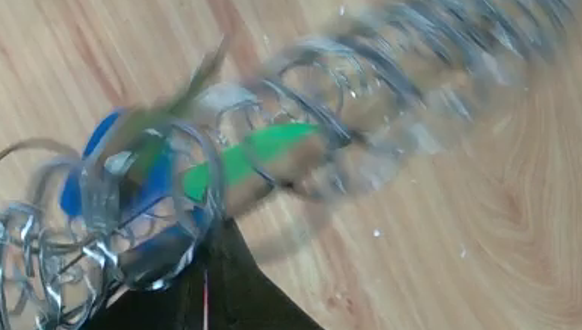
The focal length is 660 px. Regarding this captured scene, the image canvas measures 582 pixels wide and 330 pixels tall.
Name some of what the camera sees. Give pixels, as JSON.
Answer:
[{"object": "green key", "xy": [259, 150]}, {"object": "keyring", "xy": [424, 52]}, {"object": "blue key", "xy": [71, 191]}]

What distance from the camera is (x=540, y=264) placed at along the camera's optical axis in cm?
28.3

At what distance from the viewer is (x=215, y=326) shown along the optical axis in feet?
0.281

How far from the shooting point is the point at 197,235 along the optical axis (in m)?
0.125

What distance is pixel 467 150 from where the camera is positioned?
273 mm

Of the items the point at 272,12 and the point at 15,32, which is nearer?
the point at 272,12

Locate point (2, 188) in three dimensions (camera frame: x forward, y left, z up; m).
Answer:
(0.469, 0.218, -0.018)

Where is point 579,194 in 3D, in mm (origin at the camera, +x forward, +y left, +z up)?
(260, -107, -11)

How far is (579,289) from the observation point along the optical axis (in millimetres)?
280

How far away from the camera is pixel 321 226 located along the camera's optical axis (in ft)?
1.084

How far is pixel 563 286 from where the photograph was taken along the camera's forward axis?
0.283 meters

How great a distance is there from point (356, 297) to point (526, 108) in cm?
13.8

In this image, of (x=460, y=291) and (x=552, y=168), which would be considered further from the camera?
(x=460, y=291)

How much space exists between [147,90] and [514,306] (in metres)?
0.207

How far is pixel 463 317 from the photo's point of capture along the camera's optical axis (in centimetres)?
31.5

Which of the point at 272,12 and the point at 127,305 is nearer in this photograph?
the point at 127,305

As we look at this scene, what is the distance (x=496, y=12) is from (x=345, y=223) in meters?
0.125

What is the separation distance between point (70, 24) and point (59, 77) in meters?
0.040
